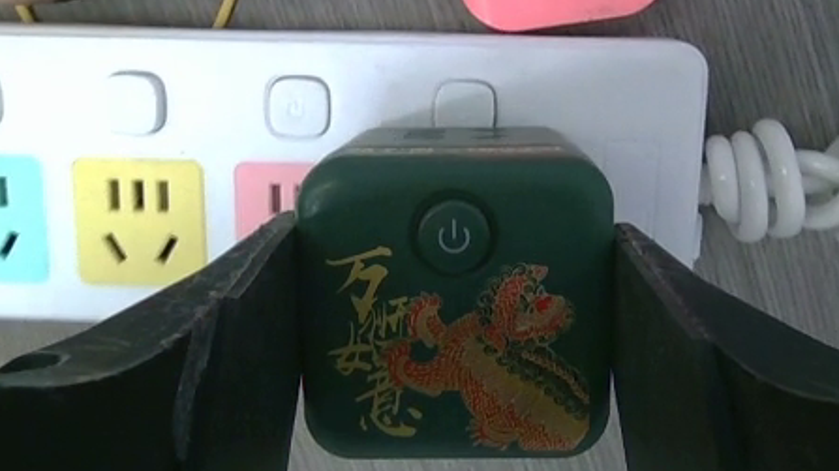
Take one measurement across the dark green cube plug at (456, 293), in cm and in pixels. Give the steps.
Real span ≈ 5.5 cm
Endpoints: (301, 293), (610, 293)
Apparent span = 610 - 301 = 309 px
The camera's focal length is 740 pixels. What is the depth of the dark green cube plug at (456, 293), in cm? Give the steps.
Depth = focal length × real span / apparent span = 740 × 5.5 / 309 = 13.2 cm
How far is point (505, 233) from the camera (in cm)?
12.8
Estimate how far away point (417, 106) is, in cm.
18.2
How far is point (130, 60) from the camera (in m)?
0.18
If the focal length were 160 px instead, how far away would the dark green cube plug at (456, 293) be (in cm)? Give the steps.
Depth = focal length × real span / apparent span = 160 × 5.5 / 309 = 2.8 cm
